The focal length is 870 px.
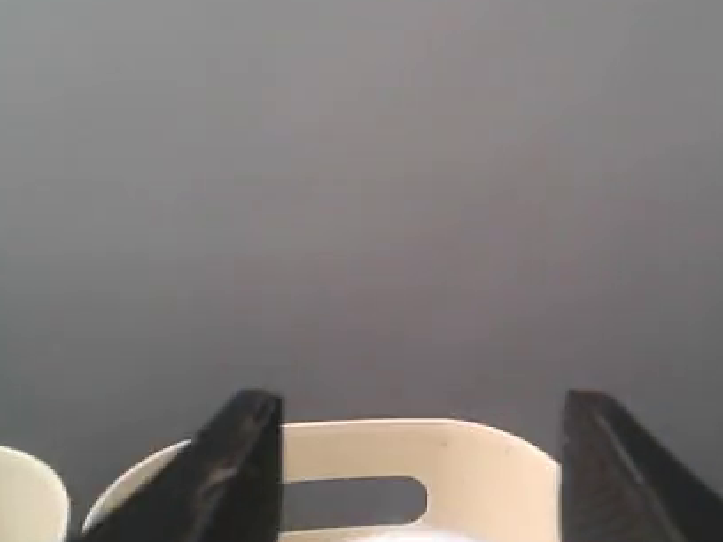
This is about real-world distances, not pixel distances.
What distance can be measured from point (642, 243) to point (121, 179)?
384mm

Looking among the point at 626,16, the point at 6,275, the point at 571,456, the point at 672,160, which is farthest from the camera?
the point at 6,275

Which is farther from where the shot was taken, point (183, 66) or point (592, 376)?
point (592, 376)

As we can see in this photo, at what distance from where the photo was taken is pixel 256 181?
2.082 ft

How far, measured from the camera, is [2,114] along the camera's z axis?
2.031 ft

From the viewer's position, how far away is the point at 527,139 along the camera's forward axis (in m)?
0.611

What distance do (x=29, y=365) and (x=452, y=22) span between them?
415 mm

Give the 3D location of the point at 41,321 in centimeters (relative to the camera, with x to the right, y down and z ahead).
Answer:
(-24.0, 3.7, 68.7)

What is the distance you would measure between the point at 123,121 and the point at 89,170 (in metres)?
0.046

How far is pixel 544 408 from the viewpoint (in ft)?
2.314

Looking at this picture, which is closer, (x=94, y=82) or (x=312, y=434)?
(x=312, y=434)

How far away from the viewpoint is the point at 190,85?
605 millimetres

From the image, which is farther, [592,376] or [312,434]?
[592,376]

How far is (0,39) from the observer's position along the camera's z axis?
0.598 meters

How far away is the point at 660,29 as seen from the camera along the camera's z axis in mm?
574

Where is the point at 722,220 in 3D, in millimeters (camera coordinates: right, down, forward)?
(269, -37, 633)

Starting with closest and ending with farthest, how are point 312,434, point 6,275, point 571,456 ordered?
point 571,456 → point 312,434 → point 6,275

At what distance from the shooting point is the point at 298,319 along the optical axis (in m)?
0.681

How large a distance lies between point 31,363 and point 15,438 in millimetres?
70

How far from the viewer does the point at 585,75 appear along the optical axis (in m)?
0.590

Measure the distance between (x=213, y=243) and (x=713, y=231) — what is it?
373 mm

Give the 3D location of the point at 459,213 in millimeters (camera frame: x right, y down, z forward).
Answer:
(72, -42, 638)

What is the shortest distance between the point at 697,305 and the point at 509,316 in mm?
145
